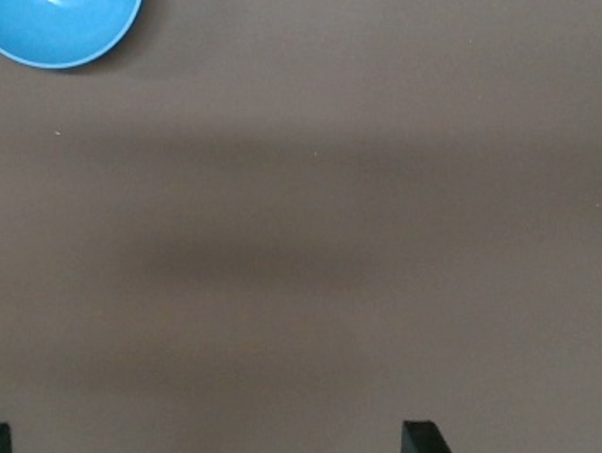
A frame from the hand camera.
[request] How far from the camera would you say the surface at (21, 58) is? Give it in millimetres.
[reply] 435
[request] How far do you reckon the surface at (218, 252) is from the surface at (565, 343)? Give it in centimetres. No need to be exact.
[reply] 31
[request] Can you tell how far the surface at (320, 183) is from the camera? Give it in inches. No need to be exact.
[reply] 21
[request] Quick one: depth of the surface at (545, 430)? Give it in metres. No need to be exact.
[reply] 0.62
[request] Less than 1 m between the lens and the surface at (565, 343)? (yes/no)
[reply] Yes.
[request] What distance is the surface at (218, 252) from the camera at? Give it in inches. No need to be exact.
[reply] 21
